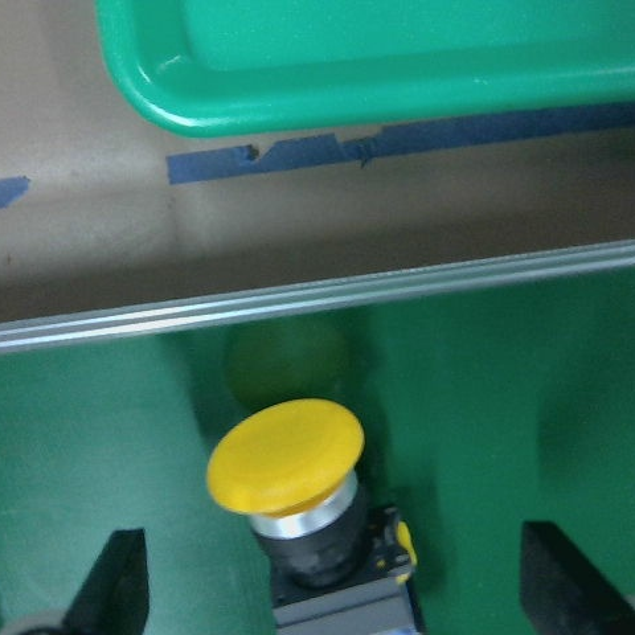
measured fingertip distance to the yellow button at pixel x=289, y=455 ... 2.7 centimeters.
